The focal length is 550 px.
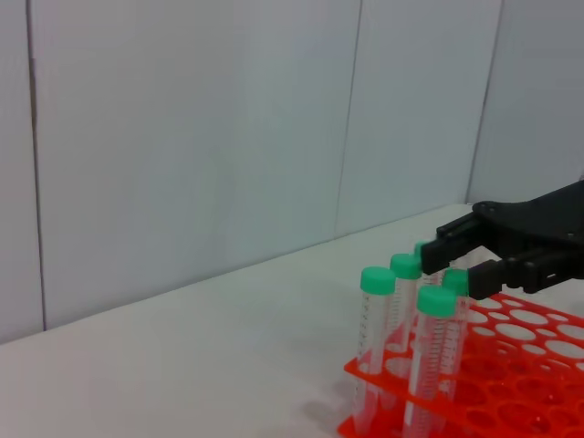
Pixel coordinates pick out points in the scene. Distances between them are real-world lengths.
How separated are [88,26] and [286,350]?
301 mm

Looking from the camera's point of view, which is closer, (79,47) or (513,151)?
(79,47)

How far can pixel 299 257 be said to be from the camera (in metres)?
0.673

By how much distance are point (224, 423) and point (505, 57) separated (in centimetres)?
78.3

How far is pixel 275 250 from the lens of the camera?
0.661 meters

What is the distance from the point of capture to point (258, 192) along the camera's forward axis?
0.615m

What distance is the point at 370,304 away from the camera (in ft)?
1.095

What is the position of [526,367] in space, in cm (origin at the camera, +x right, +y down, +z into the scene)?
(16.0, 9.7, 37.2)

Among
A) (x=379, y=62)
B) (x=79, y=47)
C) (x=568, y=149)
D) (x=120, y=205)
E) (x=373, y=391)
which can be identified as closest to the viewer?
(x=373, y=391)

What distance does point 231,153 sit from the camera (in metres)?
0.571

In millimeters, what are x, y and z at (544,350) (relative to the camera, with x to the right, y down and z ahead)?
(188, 95, 410)

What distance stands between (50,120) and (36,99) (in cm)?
1.9

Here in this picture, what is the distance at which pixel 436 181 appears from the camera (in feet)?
2.957

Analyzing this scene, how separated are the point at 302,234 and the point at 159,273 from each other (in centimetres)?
20.7

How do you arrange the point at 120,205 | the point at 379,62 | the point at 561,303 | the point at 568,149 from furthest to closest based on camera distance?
the point at 568,149 → the point at 379,62 → the point at 561,303 → the point at 120,205

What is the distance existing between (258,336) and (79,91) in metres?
0.249

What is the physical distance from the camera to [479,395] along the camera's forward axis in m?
0.339

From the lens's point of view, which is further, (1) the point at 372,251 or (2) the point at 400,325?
(1) the point at 372,251

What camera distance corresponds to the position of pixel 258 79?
0.570 m

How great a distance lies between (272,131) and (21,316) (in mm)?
304

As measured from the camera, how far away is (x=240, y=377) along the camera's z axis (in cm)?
42.3

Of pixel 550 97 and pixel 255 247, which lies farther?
pixel 550 97

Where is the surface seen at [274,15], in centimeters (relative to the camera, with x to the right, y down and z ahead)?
(-1.2, -20.7, 56.0)
